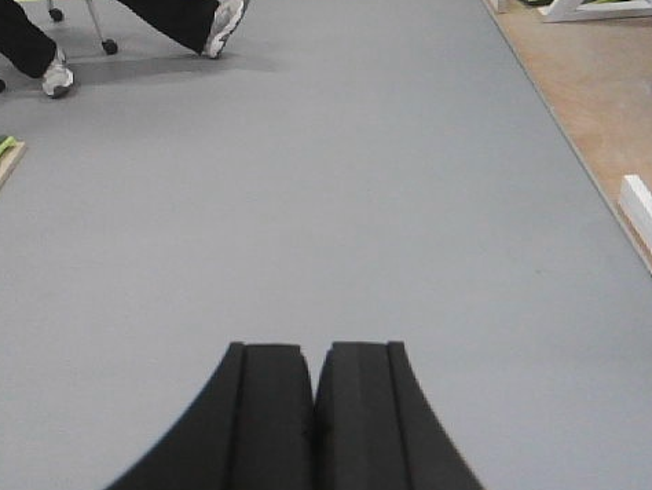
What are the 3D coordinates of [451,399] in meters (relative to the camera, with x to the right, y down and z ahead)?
(0.222, 0.273, 1.219)

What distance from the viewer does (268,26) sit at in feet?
8.76

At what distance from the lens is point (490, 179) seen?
174.9 centimetres

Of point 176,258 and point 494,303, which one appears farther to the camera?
point 176,258

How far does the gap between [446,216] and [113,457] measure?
0.91 metres

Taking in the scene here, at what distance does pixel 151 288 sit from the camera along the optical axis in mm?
1495

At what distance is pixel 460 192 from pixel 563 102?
0.58m

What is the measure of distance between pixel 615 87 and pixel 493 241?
0.89 metres

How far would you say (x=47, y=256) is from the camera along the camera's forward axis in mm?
1602

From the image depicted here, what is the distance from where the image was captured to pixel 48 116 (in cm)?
217.7

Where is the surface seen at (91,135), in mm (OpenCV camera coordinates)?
(-714, -334, 2058)

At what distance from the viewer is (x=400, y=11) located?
2710mm

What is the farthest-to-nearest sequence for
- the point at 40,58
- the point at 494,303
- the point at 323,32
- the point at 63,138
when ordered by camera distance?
the point at 323,32, the point at 40,58, the point at 63,138, the point at 494,303

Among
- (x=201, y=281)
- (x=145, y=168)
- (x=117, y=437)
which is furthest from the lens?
(x=145, y=168)

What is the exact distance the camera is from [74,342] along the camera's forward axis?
1380 millimetres

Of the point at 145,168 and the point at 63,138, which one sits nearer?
the point at 145,168

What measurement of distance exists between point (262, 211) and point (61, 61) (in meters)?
1.12

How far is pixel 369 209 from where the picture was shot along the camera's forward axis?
167.4 centimetres

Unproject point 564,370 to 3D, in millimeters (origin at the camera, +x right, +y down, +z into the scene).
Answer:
(433, 228, 1258)

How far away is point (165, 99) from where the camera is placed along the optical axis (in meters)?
2.22

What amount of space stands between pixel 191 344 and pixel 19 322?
38.5 centimetres

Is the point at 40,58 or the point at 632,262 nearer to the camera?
the point at 632,262

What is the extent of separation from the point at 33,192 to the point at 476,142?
1.22 metres
